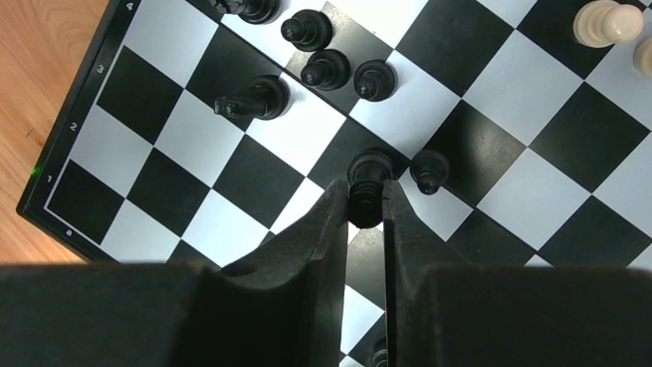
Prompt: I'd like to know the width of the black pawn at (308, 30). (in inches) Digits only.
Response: 0.6

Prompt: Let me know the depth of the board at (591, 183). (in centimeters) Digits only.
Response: 16.4

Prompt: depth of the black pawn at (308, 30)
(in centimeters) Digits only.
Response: 15.4

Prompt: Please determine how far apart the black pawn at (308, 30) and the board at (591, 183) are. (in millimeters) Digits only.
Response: 121

